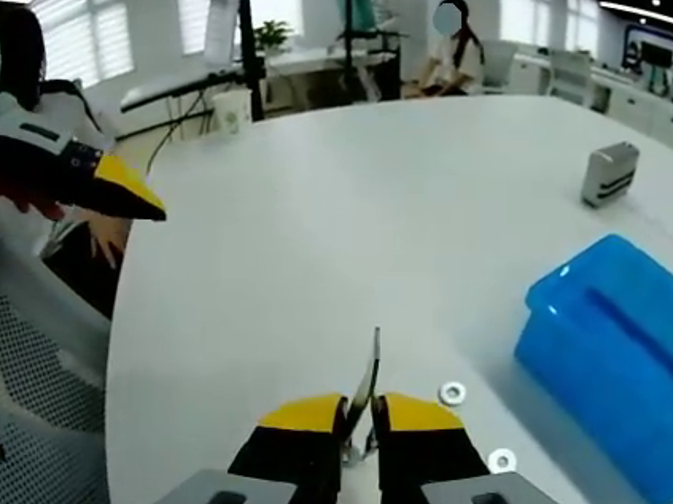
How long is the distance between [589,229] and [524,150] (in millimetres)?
225

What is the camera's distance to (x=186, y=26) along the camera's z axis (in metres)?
3.146

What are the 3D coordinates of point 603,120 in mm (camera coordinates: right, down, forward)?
(735, -357, 661)

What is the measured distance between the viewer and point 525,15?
154.60 inches

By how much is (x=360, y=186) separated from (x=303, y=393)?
25.1 cm

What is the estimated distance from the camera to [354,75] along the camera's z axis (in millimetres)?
2045

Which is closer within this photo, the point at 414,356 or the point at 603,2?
the point at 414,356

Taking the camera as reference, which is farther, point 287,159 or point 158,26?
point 158,26

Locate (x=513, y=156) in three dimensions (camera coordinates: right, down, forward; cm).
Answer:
(25.8, -13.8, 43.2)

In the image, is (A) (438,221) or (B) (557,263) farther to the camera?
(A) (438,221)

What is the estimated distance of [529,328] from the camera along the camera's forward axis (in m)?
0.166

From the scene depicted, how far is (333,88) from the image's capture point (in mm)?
2383

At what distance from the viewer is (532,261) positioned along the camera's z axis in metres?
0.251

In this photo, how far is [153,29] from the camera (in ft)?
9.875

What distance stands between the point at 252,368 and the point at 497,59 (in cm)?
241.8

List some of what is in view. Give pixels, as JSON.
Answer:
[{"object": "container", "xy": [634, 368]}, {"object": "tweezers", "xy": [368, 374]}]

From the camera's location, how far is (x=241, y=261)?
0.911 feet

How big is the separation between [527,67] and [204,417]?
331.6 centimetres
